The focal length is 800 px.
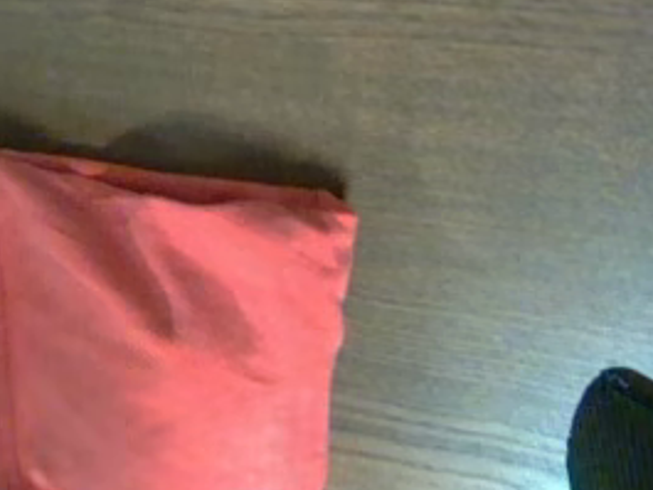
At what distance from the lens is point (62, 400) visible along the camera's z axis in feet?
1.02

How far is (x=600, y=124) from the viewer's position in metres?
0.30

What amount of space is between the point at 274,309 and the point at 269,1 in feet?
0.38

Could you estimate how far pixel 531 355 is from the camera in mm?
322

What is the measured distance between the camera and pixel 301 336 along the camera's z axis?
29.2 cm

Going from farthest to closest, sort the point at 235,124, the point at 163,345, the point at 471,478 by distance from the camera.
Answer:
the point at 471,478, the point at 235,124, the point at 163,345

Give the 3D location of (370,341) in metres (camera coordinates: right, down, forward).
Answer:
(0.016, 0.038, 0.331)

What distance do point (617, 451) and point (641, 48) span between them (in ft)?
0.74

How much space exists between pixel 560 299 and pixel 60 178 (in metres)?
0.20

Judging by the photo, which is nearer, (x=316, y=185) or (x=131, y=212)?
(x=131, y=212)

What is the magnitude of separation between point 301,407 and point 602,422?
0.21 meters

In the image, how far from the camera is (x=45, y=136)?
1.081 feet

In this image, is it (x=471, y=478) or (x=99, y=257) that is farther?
(x=471, y=478)

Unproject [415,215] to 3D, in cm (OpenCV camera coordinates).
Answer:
(3.2, -1.2, 31.4)

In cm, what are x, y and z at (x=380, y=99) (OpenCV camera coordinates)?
(1.9, -5.5, 30.5)

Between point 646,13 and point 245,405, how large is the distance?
7.60 inches

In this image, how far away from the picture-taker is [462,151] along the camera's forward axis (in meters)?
0.31

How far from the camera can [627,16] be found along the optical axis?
0.28 m

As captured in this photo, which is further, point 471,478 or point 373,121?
point 471,478

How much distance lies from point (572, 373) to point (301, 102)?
0.471 ft

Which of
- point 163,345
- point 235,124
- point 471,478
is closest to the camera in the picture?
point 163,345

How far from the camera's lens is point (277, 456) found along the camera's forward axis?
0.980ft

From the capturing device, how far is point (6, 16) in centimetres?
31.8
